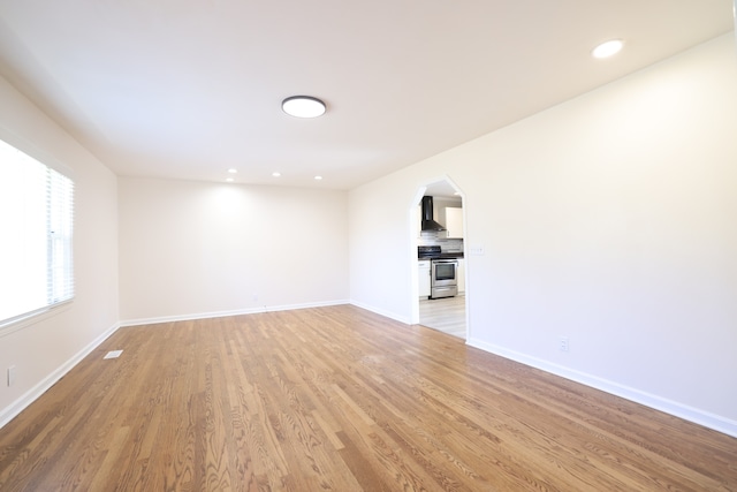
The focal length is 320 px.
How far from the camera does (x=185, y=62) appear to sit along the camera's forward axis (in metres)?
2.11

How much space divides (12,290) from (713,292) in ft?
16.2

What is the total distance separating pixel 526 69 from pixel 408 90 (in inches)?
34.3

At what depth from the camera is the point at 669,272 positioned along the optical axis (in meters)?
2.24

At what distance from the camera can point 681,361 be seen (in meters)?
2.18

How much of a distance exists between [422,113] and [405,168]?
203cm

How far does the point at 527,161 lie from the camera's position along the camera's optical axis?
317 cm

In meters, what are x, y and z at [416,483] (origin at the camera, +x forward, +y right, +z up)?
(1.59, 0.24, -1.19)

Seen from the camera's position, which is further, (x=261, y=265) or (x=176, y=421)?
(x=261, y=265)

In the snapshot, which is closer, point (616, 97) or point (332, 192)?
point (616, 97)

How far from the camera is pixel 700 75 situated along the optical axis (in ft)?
6.83

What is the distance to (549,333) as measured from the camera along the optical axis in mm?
3000

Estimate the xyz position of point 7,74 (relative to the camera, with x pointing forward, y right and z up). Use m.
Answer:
(2.21, -2.53, 1.20)

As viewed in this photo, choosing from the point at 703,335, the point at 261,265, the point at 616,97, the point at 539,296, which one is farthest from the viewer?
the point at 261,265

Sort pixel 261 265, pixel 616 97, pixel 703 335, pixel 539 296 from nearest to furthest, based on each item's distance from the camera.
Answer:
1. pixel 703 335
2. pixel 616 97
3. pixel 539 296
4. pixel 261 265

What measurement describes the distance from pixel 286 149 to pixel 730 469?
4.43 metres

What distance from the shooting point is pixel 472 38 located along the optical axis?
6.37ft

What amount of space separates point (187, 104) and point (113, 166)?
2.91m

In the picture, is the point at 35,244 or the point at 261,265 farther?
the point at 261,265

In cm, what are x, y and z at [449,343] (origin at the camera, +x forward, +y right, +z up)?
(394, 101, -122)

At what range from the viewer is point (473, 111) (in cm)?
297

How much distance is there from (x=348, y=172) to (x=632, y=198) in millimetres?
3779

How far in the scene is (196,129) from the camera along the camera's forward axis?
10.7 ft
